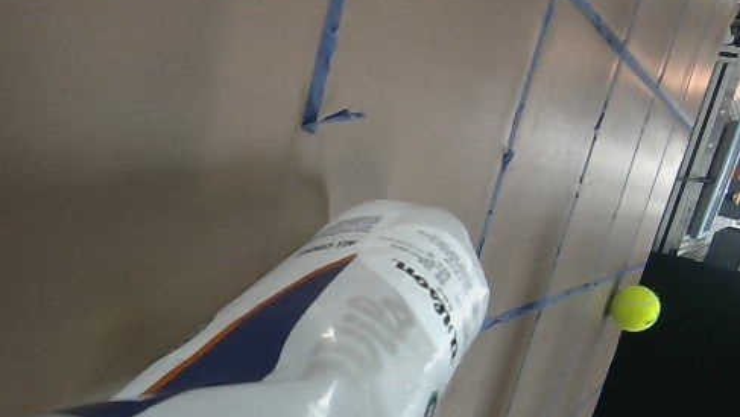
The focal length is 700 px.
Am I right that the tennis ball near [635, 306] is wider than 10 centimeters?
No
